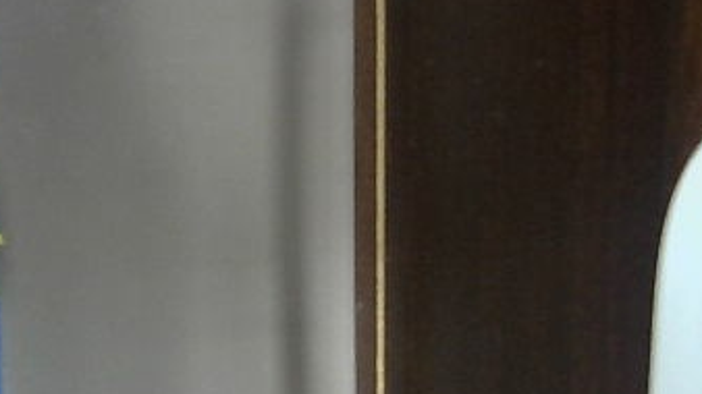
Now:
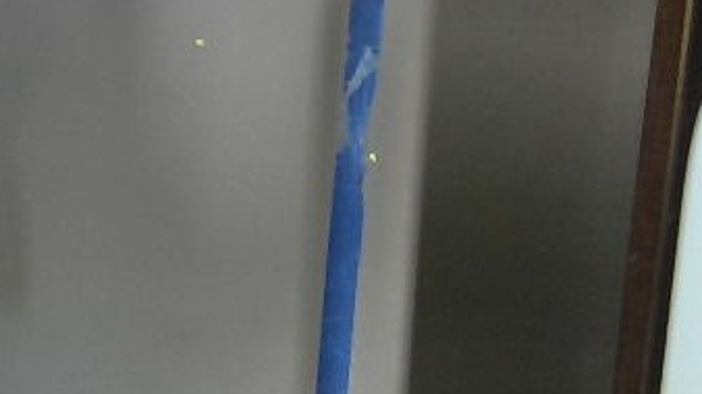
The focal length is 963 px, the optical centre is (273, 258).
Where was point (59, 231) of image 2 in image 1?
out of view
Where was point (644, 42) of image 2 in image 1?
[342, 64]
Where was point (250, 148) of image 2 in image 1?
out of view
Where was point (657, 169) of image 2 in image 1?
[368, 207]
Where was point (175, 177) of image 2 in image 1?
out of view
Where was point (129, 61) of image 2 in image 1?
out of view
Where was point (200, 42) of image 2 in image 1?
out of view
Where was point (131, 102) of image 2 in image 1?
out of view
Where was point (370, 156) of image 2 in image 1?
out of view
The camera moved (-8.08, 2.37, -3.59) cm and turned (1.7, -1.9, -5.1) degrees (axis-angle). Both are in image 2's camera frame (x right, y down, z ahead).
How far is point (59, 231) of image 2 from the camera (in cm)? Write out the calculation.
Match in image 1: out of view, so can't triangulate
Depth ≈ 22.3 cm
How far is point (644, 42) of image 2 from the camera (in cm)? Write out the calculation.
Match in image 1: (342, 64)
Lens distortion: small
With the camera's turn undone = (342, 64) rotated by (-1.7, 1.9, 5.1) degrees = (389, 101)
Disparity in x = 389 − 644 = -255 px
Pixels from centre = 389 − 273 = 116 px
Depth = (focal length × move right − pixels from centre × move ahead) / disparity = (963 × (-8.08) − 116 × (-3.59)) / (-255) = (-7781.04 − (-416.44)) / (-255) = -7364.6 / (-255) = 28.9 cm
